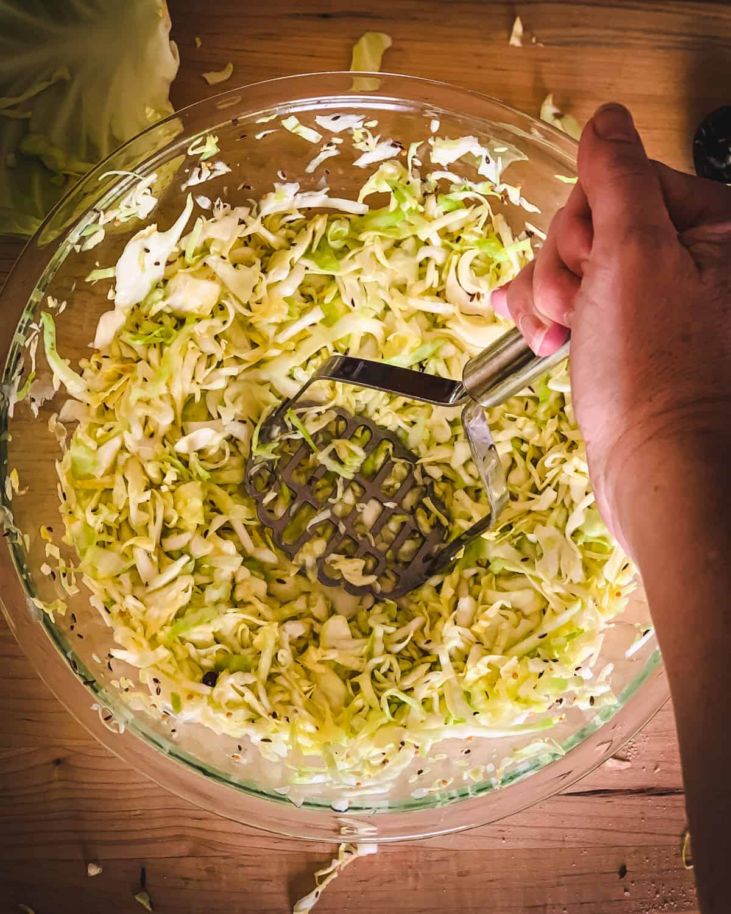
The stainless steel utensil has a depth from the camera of 459 millimeters.
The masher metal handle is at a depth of 380 millimeters.
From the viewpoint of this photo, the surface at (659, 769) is 463 millimeters away.
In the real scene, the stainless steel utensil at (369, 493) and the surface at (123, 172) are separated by 151 millimeters, point to point.
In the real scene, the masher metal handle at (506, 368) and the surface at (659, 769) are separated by 186 millimeters, point to point.
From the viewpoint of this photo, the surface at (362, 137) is 427 millimeters away.
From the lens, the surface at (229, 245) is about 428 millimeters away.
